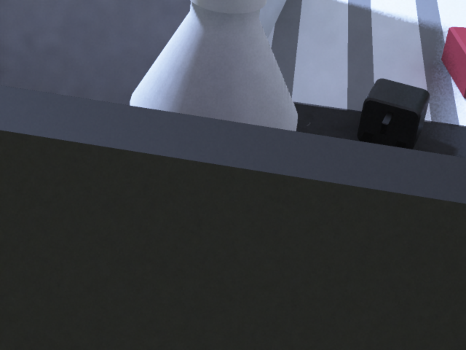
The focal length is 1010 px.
If you stretched a string from the charger at <393, 114> straight to pixel <51, 10>, how long would it be (millimetres)? Reply in plain English. My estimate is 226 mm.
Any idea how far pixel <443, 54> is from pixel <85, 265> (millimetres)? Reply in plain English. Roughly 571 mm in a straight line.
Tell me how far into the scene pixel <384, 257> sits, measured from the camera. Use millimetres. Reply in plain English. Somewhere near 235 mm.
How far does the charger at <393, 114> lie from the point of view of this shot (millimetres)? Reply in plain English. Its depth is about 645 mm.
Tell which is farther away: pixel <432, 80> or pixel <51, 10>. Reply in plain English. Pixel <432, 80>.
Estimate the real-world distance between pixel <384, 257> and pixel <411, 87>. Use millimetres. Reply in plain English. 445 mm or so.
